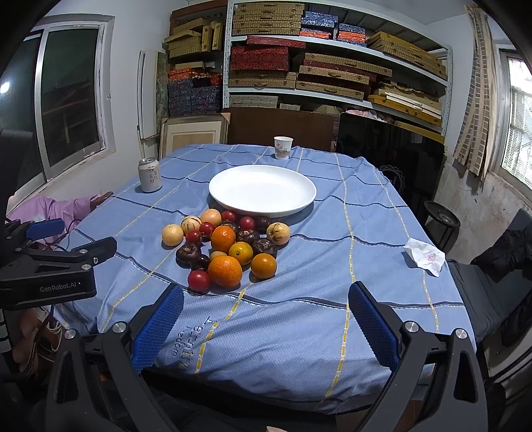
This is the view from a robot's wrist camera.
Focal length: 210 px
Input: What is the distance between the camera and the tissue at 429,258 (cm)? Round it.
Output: 30 centimeters
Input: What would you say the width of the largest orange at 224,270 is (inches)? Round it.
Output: 2 inches
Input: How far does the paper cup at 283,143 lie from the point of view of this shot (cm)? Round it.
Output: 72 centimeters
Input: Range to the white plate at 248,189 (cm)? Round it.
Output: 52 centimeters
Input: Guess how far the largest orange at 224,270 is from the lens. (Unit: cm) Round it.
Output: 26 centimeters
